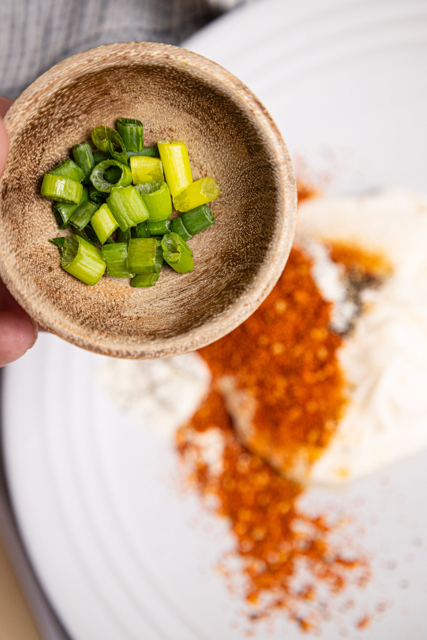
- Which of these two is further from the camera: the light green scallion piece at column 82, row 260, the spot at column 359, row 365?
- That would be the spot at column 359, row 365.
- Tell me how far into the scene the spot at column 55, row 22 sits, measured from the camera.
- The spot at column 55, row 22 sits about 21.3 centimeters away.
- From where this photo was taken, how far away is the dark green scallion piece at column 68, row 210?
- Depth: 14.7 centimeters.
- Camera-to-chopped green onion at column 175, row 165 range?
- That's 14.9 centimeters.
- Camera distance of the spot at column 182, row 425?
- Roughly 22.1 centimeters from the viewpoint.
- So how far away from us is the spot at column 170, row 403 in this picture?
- Roughly 21.7 centimeters from the viewpoint.
